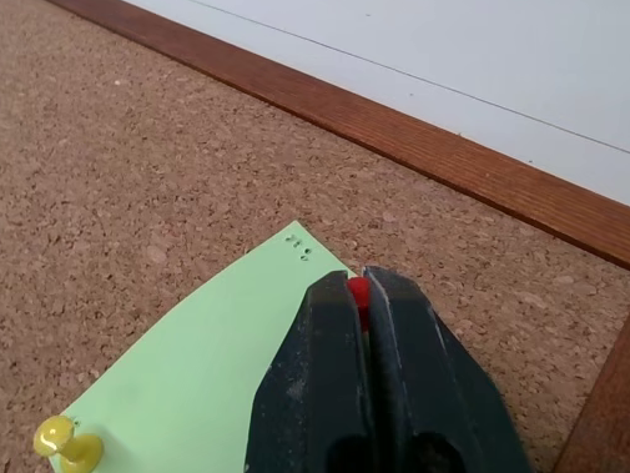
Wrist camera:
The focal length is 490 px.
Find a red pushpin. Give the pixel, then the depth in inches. (x=356, y=295), 3.7 inches
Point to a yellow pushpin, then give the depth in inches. (x=67, y=444), 3.3 inches
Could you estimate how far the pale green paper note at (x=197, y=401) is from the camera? 3.9 inches.
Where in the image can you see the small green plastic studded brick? I can't see the small green plastic studded brick here.
